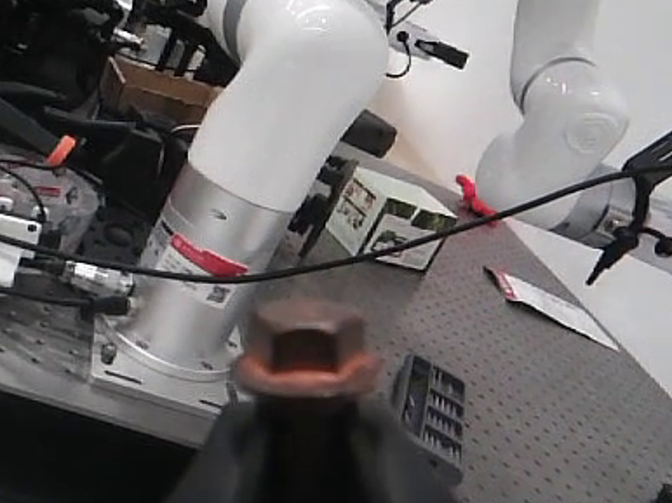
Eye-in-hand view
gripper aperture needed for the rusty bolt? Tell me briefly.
Probably around 1.6 centimeters.
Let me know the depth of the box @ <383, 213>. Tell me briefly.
Approximately 112.9 centimeters.
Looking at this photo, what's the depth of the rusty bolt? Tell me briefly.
The rusty bolt sits about 10.7 centimeters away.
